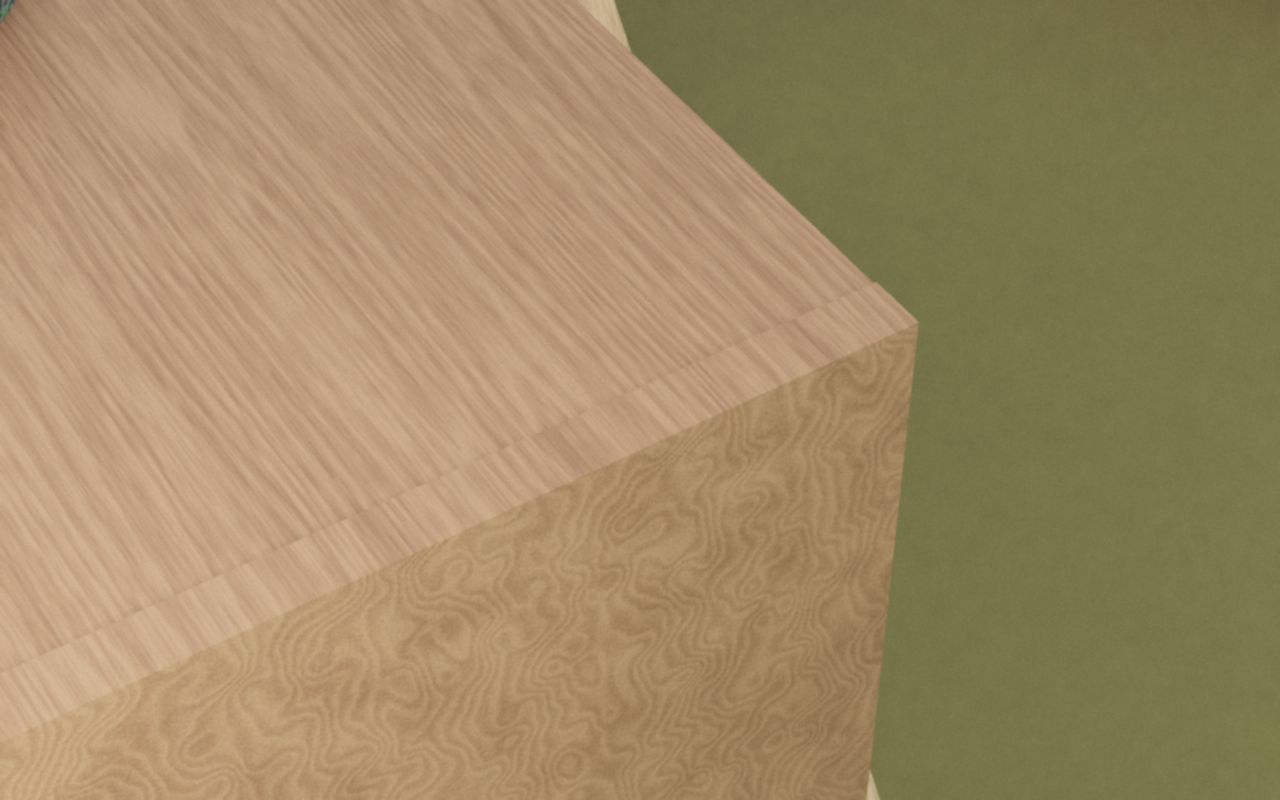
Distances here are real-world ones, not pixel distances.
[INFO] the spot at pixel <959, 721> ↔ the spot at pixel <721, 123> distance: 2.8 ft
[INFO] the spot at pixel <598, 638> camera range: 2.2 ft
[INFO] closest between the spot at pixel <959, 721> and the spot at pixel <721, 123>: the spot at pixel <959, 721>
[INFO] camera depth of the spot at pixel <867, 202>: 9.2 ft
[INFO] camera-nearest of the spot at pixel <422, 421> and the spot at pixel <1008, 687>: the spot at pixel <422, 421>
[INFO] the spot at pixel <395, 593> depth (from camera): 2.0 ft
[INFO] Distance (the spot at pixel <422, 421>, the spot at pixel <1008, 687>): 5.8 ft
